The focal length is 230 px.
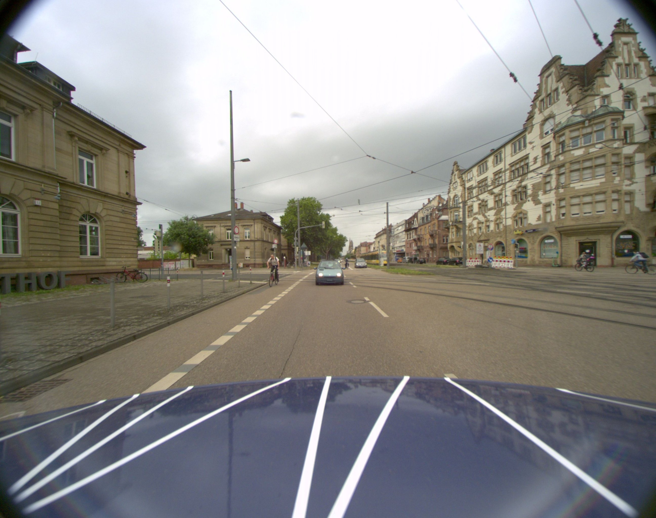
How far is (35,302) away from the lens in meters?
8.89

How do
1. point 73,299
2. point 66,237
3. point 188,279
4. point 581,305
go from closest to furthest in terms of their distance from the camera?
point 581,305 < point 73,299 < point 66,237 < point 188,279

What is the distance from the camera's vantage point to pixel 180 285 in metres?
14.2

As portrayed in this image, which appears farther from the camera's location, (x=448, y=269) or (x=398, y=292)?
(x=448, y=269)

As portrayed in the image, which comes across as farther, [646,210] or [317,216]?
[317,216]

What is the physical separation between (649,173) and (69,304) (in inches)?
1801

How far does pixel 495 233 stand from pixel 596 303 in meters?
35.8

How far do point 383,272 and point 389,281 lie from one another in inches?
378

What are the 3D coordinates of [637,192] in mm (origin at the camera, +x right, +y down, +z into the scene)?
(31382, -7024, 23415)

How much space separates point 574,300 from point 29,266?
23019mm

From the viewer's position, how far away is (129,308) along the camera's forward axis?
7.90 m

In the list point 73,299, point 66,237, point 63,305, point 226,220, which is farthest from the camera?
point 226,220

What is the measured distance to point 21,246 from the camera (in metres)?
10.9

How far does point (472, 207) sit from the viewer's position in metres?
44.1

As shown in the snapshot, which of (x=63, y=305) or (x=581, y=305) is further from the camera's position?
(x=63, y=305)

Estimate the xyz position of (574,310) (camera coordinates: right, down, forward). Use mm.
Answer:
(7099, 1422, 6655)

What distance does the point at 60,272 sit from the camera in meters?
12.6

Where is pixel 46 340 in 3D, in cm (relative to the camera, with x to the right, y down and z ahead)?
(-597, 166, 487)

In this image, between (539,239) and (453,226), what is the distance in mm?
19793

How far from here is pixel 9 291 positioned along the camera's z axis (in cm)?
987

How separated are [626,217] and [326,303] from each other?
3431 centimetres

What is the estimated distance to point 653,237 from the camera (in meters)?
24.2

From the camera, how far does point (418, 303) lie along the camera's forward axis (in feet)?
26.5
